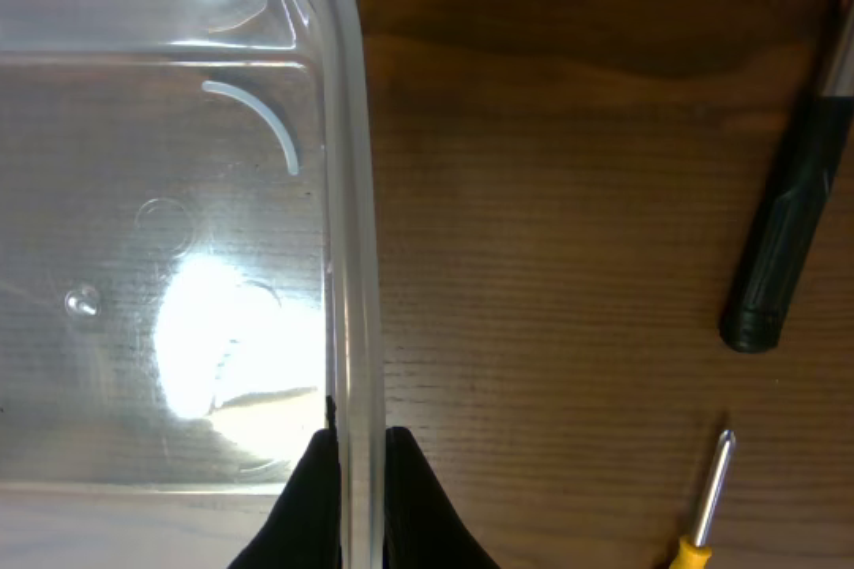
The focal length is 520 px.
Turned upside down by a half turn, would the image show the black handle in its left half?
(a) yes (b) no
a
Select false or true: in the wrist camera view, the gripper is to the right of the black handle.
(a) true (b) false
b
